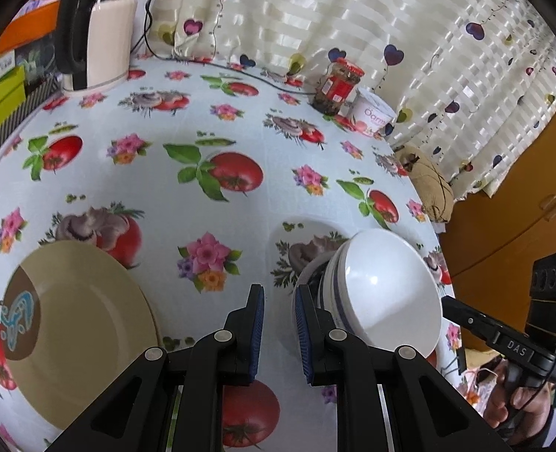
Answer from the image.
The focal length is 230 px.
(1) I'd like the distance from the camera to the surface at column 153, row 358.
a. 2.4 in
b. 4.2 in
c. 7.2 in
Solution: a
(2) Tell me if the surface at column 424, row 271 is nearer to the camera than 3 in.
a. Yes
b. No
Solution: b
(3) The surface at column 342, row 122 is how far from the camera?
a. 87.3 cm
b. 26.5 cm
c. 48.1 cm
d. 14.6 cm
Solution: c
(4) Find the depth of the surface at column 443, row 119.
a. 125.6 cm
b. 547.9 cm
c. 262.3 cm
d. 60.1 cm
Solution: d
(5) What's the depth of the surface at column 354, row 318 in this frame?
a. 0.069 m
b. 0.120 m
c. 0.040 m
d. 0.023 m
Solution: b
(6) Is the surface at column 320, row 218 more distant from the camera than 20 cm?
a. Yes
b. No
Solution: a
